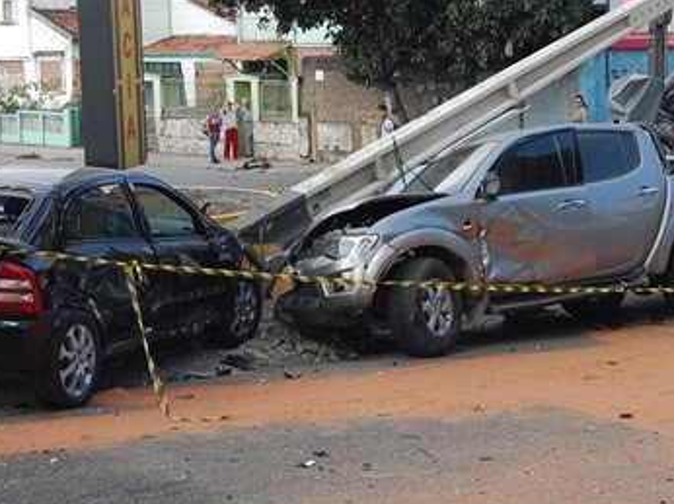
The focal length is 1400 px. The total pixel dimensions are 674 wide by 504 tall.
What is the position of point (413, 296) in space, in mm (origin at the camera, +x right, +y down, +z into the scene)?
(580, 337, 10567)

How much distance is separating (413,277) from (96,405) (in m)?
2.65

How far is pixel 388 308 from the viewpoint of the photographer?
1067cm

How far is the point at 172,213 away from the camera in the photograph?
422 inches

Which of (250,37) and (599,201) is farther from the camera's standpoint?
(250,37)

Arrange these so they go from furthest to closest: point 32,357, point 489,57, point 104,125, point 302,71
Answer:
point 302,71, point 489,57, point 104,125, point 32,357

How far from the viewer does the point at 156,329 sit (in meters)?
10.1

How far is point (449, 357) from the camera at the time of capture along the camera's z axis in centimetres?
1090

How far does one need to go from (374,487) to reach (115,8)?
9237mm

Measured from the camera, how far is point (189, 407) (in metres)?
9.15

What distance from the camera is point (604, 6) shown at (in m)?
31.4

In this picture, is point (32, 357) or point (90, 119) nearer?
point (32, 357)

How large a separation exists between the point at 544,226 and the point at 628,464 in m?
4.11

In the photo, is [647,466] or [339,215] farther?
[339,215]

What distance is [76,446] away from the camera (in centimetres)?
794

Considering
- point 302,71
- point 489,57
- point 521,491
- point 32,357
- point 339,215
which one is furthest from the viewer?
point 302,71

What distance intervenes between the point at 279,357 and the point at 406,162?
8.63 feet

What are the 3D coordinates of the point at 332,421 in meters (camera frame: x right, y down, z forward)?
(-0.03, 1.02, 8.51)

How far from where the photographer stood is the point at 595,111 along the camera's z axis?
31.6 meters

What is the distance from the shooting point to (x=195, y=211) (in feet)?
35.6

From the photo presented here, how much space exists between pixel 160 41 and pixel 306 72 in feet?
48.7

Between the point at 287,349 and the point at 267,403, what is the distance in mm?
2098

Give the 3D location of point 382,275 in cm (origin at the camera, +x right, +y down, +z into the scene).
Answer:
(34, 17, 1050)
